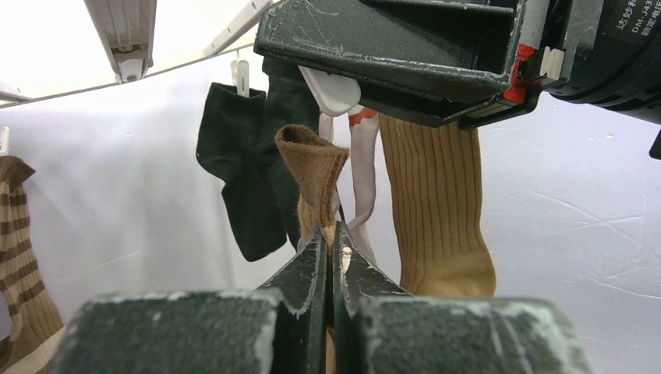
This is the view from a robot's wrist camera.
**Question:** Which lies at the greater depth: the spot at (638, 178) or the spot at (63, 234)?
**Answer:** The spot at (638, 178).

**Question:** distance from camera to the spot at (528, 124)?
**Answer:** 0.523m.

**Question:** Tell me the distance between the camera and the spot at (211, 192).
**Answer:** 0.550m.

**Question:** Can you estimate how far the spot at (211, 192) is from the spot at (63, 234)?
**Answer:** 0.205m.

